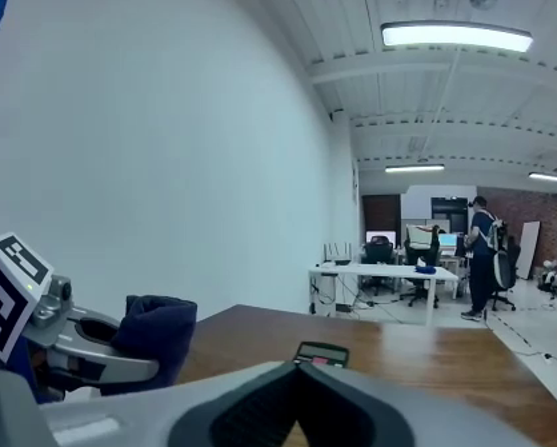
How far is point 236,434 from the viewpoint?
0.05m

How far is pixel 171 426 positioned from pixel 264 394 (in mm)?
42

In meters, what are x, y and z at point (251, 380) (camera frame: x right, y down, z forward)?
(-0.014, 0.069, 0.073)

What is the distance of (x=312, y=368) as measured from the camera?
0.280 ft

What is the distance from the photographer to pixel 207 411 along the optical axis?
0.160ft

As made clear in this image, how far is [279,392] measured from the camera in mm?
75

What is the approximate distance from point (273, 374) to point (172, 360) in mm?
147

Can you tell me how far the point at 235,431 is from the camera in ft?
0.17

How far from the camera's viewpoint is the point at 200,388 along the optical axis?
0.06m

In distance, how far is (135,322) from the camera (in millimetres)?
158

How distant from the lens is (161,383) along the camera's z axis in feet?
0.49

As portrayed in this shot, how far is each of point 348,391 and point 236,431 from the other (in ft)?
0.16

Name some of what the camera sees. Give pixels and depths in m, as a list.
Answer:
- cloth (159, 322): 0.164 m

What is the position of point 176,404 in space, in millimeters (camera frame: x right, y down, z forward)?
(-39, 62, 51)

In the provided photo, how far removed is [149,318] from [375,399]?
197 mm
